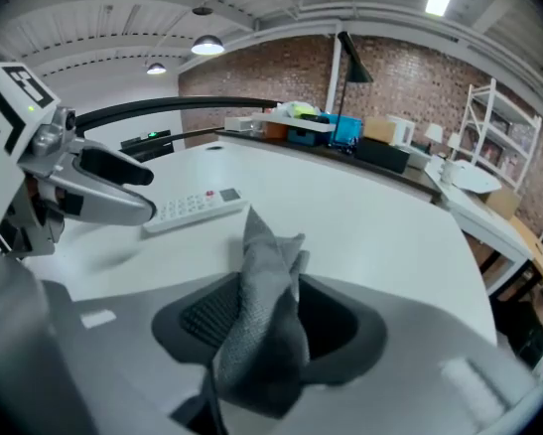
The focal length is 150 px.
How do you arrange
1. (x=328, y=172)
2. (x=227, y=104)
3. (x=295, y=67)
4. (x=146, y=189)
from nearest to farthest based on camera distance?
(x=146, y=189), (x=328, y=172), (x=227, y=104), (x=295, y=67)

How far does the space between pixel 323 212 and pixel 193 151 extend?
44.3cm

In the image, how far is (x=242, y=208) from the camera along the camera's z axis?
8.13 inches

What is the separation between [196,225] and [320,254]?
14.8 cm

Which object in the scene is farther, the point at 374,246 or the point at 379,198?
the point at 379,198

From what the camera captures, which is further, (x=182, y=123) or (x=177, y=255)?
(x=182, y=123)

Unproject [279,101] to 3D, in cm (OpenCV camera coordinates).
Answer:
(8.9, -120.3, 129.4)

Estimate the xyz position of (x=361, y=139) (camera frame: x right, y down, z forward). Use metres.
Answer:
(0.337, -0.281, 0.460)

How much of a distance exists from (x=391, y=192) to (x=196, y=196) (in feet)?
1.290

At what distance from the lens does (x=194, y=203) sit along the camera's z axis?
17.7 cm

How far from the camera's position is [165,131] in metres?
4.389

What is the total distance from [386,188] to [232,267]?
0.370 m

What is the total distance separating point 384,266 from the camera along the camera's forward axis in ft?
0.467

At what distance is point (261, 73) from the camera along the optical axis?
89.65 inches

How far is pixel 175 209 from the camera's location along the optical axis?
6.60 inches

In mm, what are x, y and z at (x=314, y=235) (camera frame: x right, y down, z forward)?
(51, 22, 176)

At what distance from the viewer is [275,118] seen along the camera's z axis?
0.584 meters

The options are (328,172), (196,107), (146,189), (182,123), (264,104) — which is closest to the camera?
(146,189)

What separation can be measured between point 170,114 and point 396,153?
677.4 centimetres

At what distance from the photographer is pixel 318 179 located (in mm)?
304

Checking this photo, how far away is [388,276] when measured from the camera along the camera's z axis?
0.435 ft

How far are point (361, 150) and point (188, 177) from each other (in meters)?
0.575

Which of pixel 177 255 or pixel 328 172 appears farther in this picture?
pixel 328 172
